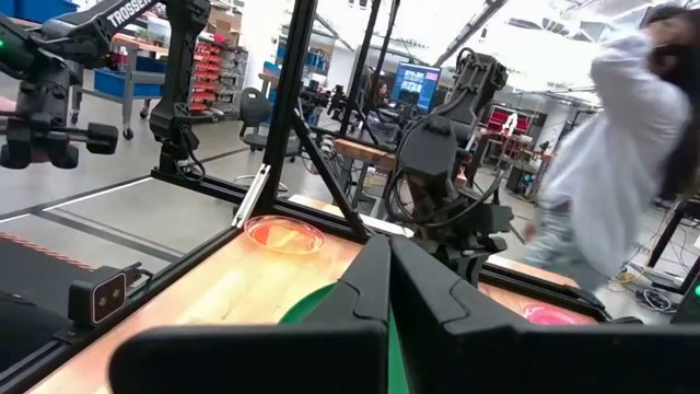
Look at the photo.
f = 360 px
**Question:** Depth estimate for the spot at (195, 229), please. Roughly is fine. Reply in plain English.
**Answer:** Roughly 9 feet.

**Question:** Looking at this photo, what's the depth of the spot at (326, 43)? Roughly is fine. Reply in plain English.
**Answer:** Somewhere near 15 feet.

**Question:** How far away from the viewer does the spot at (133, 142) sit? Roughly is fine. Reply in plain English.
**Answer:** That's 13 feet.

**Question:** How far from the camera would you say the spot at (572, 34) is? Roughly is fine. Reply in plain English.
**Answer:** I'd estimate 15 feet.

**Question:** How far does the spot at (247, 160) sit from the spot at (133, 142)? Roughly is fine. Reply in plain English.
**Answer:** Close to 4 feet.

